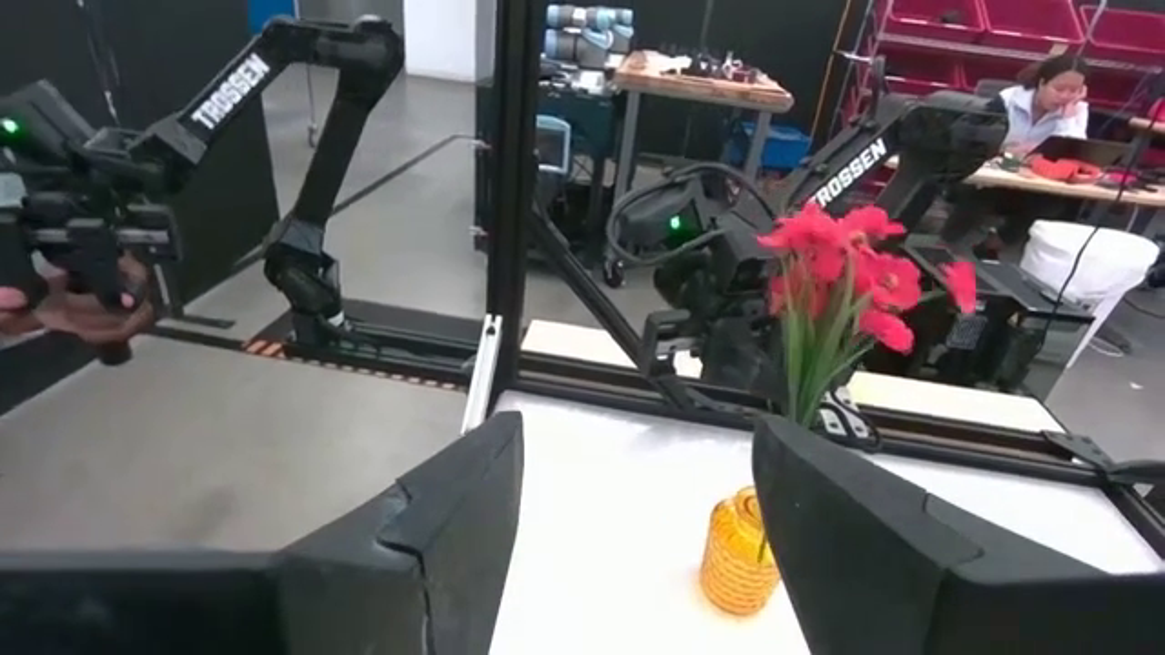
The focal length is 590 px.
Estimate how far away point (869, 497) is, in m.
0.071
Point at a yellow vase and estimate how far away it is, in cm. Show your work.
Location: (738, 570)
Endpoints: (718, 505), (750, 614)
Apparent span = sqrt((750 - 718)**2 + (614 - 505)**2) = 114 px
Actual span ~ 9.8 cm
Depth = focal length * actual span / apparent span = 590 * 9.8 / 114 = 50.7 cm
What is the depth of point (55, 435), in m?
1.706
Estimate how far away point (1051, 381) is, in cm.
222.5
